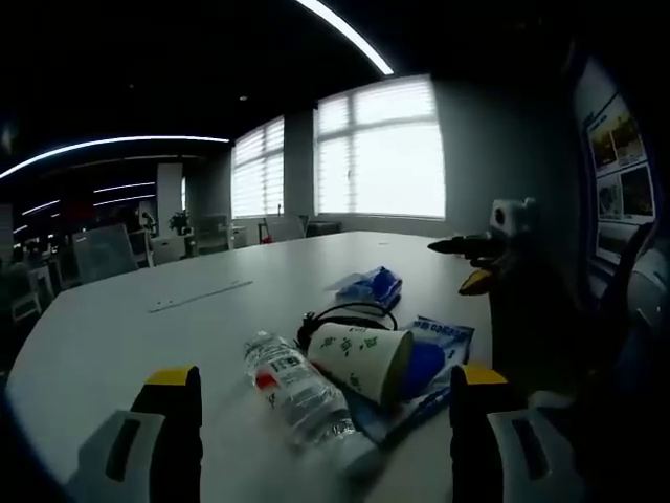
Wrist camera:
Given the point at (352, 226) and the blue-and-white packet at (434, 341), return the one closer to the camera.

blue-and-white packet at (434, 341)

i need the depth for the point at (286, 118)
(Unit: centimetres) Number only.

323.8

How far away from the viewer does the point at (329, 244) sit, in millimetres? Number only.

1257

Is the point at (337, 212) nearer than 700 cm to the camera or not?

yes

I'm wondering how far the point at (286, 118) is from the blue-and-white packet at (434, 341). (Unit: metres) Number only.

4.121

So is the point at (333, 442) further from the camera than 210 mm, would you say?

no

